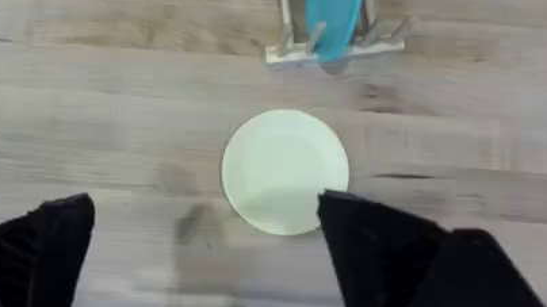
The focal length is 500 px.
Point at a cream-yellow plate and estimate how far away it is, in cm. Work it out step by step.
Position in the image: (285, 172)
Edge pixels: (244, 220), (321, 121)
Span in the image = √((321 − 244)² + (220 − 121)²) = 125 px
Actual span ≈ 11.5 cm
Depth = focal length × actual span ÷ span in the image = 500 × 11.5 ÷ 125 = 46.0 cm
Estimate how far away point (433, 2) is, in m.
0.471
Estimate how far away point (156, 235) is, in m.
0.455
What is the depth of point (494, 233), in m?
0.448
